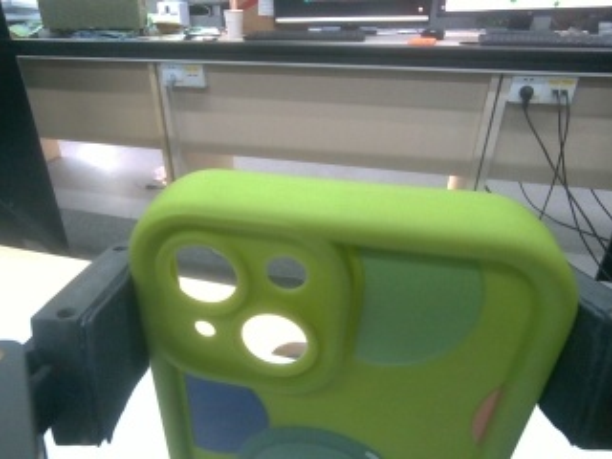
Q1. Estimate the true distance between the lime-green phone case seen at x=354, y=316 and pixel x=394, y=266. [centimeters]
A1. 1.2 centimeters

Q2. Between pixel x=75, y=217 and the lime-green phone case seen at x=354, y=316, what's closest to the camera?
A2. the lime-green phone case seen at x=354, y=316

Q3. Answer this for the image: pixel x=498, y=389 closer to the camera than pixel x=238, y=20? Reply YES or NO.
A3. YES

